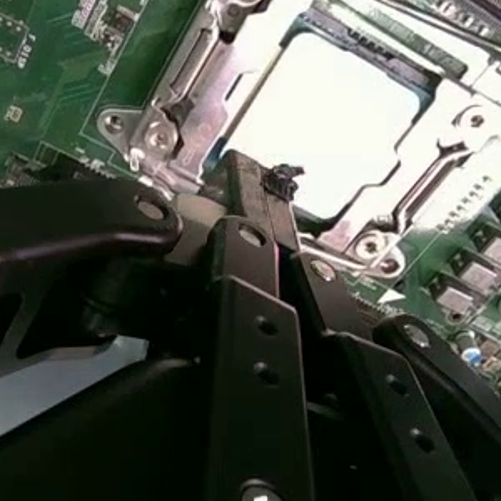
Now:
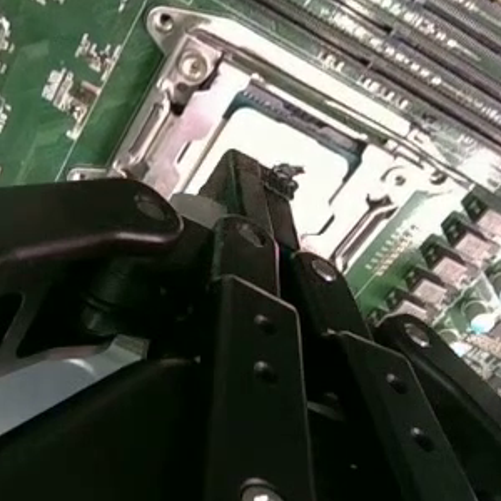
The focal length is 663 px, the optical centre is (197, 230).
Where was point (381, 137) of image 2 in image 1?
[457, 71]
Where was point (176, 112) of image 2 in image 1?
[226, 40]
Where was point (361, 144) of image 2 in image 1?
[434, 78]
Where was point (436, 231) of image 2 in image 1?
out of view
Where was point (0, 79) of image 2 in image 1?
[25, 3]
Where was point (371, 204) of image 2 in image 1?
[442, 150]
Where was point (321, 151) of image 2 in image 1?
[390, 85]
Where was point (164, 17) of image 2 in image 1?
out of view
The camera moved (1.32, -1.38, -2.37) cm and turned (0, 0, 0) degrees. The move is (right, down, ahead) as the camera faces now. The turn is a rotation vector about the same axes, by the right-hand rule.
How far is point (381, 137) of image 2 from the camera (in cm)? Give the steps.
Match in image 1: (457, 71)
Lens distortion: small
Without the rotation = (457, 71) rotated by (0, 0, 0) degrees = (457, 71)
Shift in x = 457 - 381 = 76 px
Pixels from centre = 457 - 197 = 260 px
Depth = (focal length * move right - pixels from centre * move ahead) / shift = (663 * 1.32 - 260 * (-2.37)) / 76 = (875.16 - (-616.2)) / 76 = 1491.36 / 76 = 19.6 cm
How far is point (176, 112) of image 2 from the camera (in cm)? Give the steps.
Match in image 1: (226, 40)
Lens distortion: small
Without the rotation = (226, 40) rotated by (0, 0, 0) degrees = (226, 40)
Shift in y = 40 - 112 = -72 px
Pixels from centre = 40 - 230 = -190 px
Depth = (focal length * move down - pixels from centre * move ahead) / shift = (663 * (-1.38) - (-190) * (-2.37)) / (-72) = (-914.94 - 450.3) / (-72) = -1365.24 / (-72) = 19.0 cm
